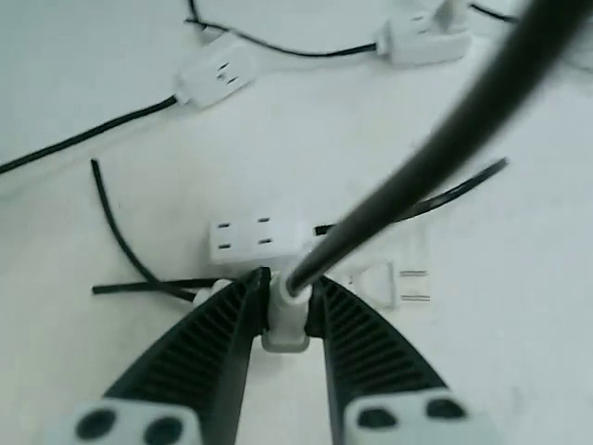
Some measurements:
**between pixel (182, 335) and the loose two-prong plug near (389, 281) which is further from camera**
loose two-prong plug near (389, 281)

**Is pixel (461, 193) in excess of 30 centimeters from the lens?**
No

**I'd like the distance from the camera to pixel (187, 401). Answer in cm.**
8.1

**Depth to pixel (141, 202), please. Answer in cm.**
25.5

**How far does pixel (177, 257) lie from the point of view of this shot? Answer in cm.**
23.8

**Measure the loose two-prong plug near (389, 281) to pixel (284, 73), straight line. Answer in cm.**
15.0

